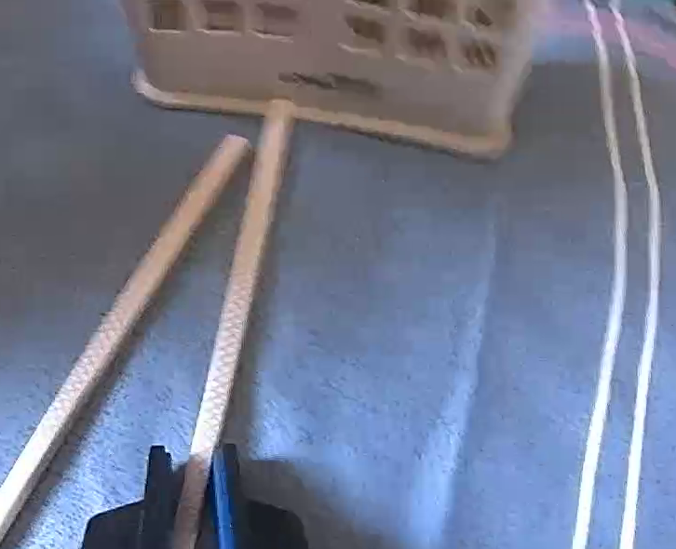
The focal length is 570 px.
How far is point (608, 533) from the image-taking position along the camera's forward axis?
0.126 m

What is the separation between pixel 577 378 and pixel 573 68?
0.457 ft

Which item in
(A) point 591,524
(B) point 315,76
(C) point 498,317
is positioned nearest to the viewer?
(A) point 591,524

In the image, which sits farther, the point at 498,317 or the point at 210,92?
the point at 210,92

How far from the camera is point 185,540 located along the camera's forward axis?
116mm

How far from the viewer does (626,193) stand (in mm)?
187

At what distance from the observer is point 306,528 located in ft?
0.400

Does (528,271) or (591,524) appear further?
(528,271)

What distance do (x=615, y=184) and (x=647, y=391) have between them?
0.076m

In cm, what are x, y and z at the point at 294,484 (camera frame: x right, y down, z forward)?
(-0.9, 4.9, 12.7)

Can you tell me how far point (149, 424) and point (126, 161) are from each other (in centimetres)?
9.2

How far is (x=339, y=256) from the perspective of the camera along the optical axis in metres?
0.165

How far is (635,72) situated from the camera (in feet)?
0.724

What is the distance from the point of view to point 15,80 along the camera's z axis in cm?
18.9

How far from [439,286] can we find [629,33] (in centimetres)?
18.3

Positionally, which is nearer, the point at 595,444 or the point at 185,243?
the point at 595,444

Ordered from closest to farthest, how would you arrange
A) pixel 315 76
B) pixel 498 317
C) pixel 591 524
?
pixel 591 524 < pixel 498 317 < pixel 315 76

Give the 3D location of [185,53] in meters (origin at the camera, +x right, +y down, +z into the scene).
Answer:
(-0.047, -0.075, 0.177)

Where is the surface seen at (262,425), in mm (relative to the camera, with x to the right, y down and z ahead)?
(-18, 36, 134)

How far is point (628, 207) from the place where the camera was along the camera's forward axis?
0.184 m

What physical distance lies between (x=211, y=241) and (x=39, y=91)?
0.100m

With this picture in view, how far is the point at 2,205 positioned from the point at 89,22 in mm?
101

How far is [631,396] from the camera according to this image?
5.83 inches
